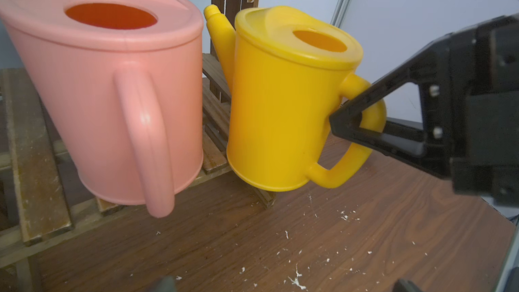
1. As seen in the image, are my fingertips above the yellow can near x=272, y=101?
No.
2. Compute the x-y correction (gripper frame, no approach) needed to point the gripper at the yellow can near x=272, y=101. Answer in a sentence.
Move the gripper 0.6 centimetres to the left and 4.4 centimetres up.
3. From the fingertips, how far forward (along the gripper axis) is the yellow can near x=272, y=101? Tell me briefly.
Something like 10.1 centimetres.
